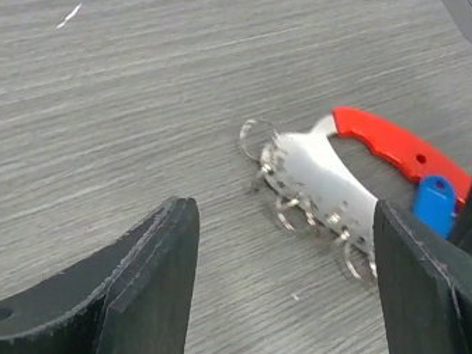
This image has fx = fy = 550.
(1) What's the sideways correction so the jaws line up with the blue tag? (Unit: cm) Just the number. Count right as positive.
Solution: 8
(2) What's the depth of the red curved handle in this frame? (Unit: cm) Just the number.
Solution: 32
(3) Along the approach axis only, how far from the fingertips to the blue tag? (Unit: cm) Just the number.
Solution: 9
(4) to reach the red curved handle do the jaws go right?
Solution: Yes.
